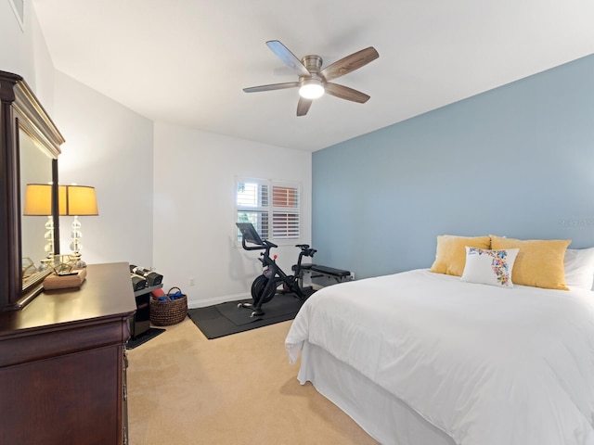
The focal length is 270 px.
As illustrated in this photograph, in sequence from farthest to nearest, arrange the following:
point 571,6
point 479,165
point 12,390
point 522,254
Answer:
1. point 479,165
2. point 522,254
3. point 571,6
4. point 12,390

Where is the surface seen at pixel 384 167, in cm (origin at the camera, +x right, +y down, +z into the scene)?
(128, -81, 390)

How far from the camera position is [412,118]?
11.5 feet

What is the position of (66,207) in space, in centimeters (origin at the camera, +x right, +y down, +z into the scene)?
(-173, -12, 201)

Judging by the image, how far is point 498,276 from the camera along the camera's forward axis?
2.13 meters

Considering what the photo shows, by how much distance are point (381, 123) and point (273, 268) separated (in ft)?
8.38

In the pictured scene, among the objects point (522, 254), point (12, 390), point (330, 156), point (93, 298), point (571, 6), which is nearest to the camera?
point (12, 390)

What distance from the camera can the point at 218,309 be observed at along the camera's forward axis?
388 cm

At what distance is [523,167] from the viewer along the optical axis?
8.50 ft

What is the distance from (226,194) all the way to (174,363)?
2525mm

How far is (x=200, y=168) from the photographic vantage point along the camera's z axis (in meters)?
4.03

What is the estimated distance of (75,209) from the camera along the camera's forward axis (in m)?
2.05

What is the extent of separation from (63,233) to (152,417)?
2.01 meters

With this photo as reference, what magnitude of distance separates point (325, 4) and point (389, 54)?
0.76 metres

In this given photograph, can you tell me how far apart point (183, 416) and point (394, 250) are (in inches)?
119

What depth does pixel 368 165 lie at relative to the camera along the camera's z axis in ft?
13.6

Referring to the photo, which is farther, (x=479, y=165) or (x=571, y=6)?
(x=479, y=165)

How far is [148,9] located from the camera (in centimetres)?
171

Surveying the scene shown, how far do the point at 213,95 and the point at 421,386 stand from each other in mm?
3096

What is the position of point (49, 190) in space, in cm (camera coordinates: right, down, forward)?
(-153, -20, 165)

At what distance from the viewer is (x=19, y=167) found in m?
1.06

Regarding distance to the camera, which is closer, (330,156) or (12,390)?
(12,390)

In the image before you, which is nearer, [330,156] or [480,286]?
[480,286]
